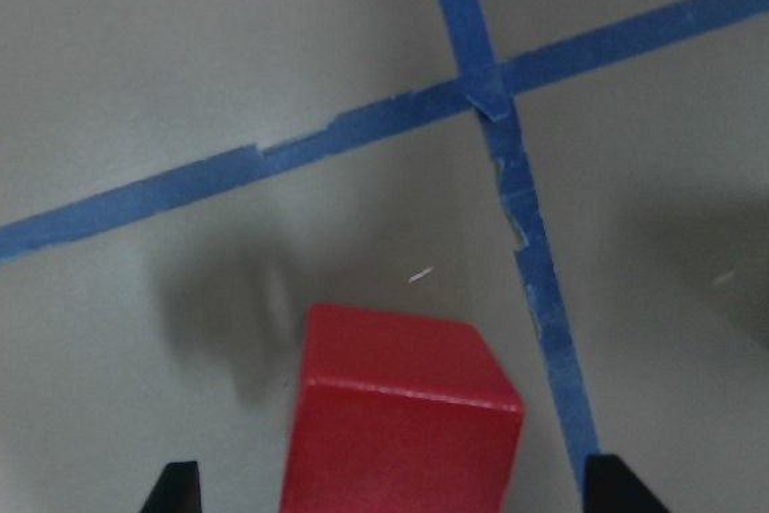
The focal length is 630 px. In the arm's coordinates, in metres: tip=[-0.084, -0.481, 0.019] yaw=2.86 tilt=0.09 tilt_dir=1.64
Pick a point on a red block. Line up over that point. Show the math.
Red block: pixel (398, 448)
Where the gripper would land: (387, 472)
Offset right in the image ≈ 0.001 m
Offset up in the image ≈ 0.019 m
Image right, in the arm's axes = (cos(yaw), sin(yaw)) = (cos(2.86), sin(2.86)) = (-0.961, 0.278)
Image up, in the arm's axes = (-sin(yaw), cos(yaw)) = (-0.278, -0.961)
Move = offset right · image right + offset up · image up = 0.001 · (-0.961, 0.278) + 0.019 · (-0.278, -0.961) = (-0.006, -0.018) m
New position = tip + move = (-0.084, -0.481) + (-0.006, -0.018) = (-0.090, -0.499) m
Length of the move = √((-0.006)² + (-0.018)²) = 0.019 m
Lined up before moving (within 0.02 m)? 0.019 < 0.02, so yes
